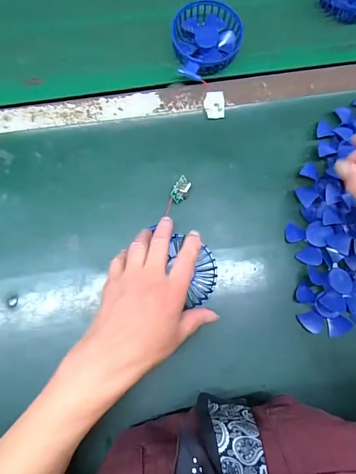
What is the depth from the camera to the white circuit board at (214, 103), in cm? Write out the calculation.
Edge pixels: (214, 91), (214, 119)
Actual size across the view: about 3.5 cm
Size in pixels = 119 - 91 = 28 px
Focal length: about 330 px
Depth = focal length * actual size / size in pixels = 330 * 3.5 / 28 = 41.2 cm
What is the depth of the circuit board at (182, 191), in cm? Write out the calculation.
Edge pixels: (186, 178), (174, 203)
Actual size across the view: about 3.3 cm
Size in pixels = sqrt((186 - 174)^2 + (203 - 178)^2) = 28 px
Depth = focal length * actual size / size in pixels = 330 * 3.3 / 28 = 38.9 cm
